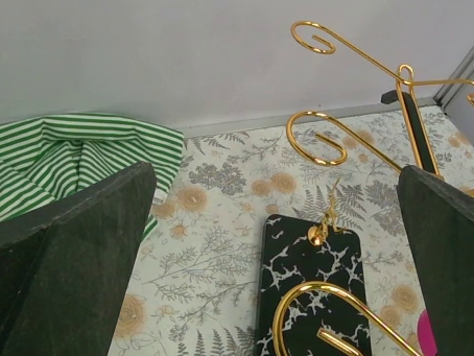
the curled gold hook at column 345, row 347 side relative to gripper (left/right): right
